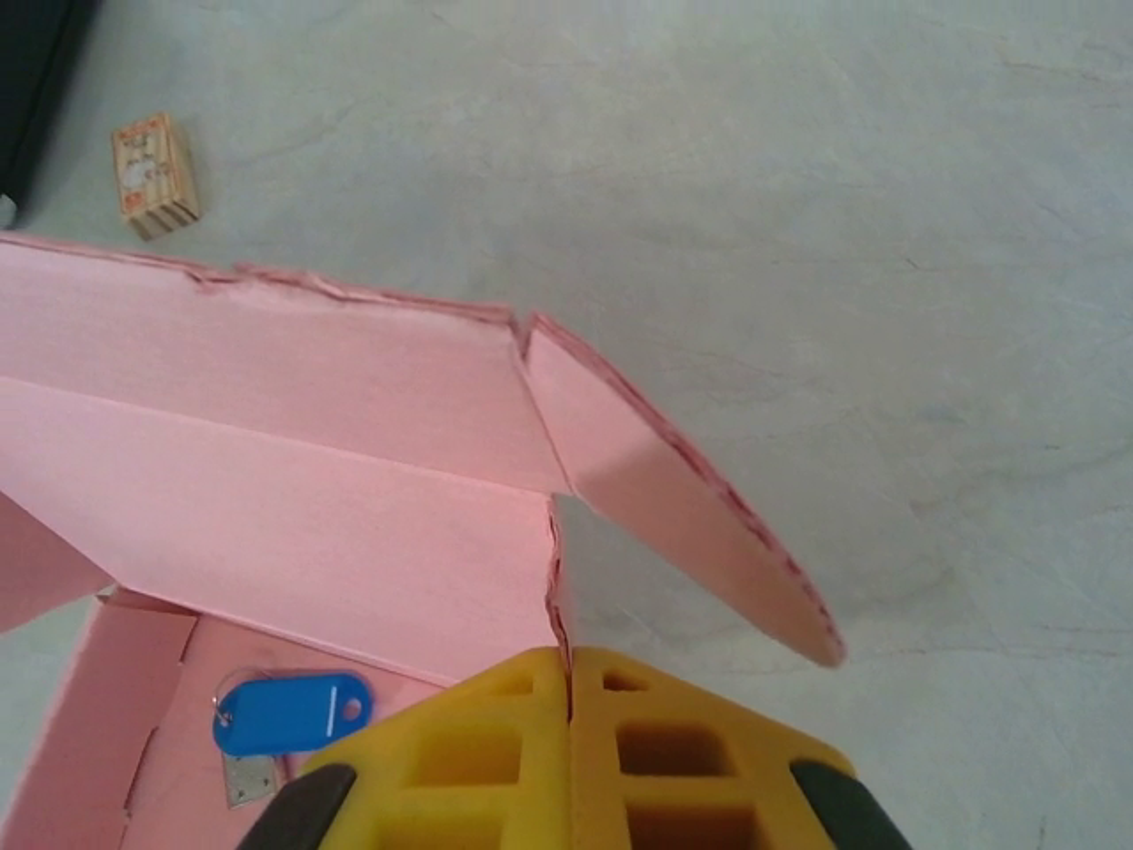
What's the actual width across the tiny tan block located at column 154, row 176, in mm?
The tiny tan block located at column 154, row 176: about 32 mm.
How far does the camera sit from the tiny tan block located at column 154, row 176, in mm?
I'd estimate 309 mm.
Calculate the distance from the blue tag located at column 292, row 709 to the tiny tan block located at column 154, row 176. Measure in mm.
Around 242 mm, point to point.
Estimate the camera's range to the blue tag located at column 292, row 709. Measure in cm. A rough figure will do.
21 cm or so.
